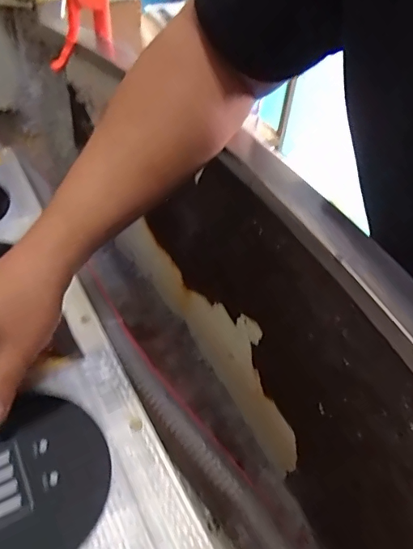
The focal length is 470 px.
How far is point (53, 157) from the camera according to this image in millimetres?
866

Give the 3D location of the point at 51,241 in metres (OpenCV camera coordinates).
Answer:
(-0.112, -0.024, 0.335)

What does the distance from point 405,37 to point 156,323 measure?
47.3 centimetres

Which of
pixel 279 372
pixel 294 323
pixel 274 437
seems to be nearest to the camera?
pixel 294 323

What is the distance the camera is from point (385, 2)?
264mm

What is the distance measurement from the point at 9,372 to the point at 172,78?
242 mm

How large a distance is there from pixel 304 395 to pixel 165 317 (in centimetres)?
27.6

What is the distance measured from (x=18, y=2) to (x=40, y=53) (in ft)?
0.253

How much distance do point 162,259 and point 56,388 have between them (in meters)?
0.286

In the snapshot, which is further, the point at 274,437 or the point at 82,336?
the point at 274,437

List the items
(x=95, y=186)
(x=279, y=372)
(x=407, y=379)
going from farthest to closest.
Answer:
(x=279, y=372)
(x=95, y=186)
(x=407, y=379)

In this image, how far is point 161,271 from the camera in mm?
652

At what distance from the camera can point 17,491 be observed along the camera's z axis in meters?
0.318

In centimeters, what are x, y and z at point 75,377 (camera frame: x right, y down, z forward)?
(-10.7, 8.4, 38.4)

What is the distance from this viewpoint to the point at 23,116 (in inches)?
31.45

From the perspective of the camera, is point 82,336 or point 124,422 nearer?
point 124,422

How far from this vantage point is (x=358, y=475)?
380 mm

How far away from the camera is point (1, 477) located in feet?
1.059

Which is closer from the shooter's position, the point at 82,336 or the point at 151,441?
the point at 151,441

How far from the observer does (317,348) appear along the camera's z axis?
15.36 inches

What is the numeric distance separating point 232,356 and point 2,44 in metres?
0.620

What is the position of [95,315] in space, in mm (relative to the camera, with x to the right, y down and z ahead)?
(-101, 37, 425)

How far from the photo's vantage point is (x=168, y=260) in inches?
24.30
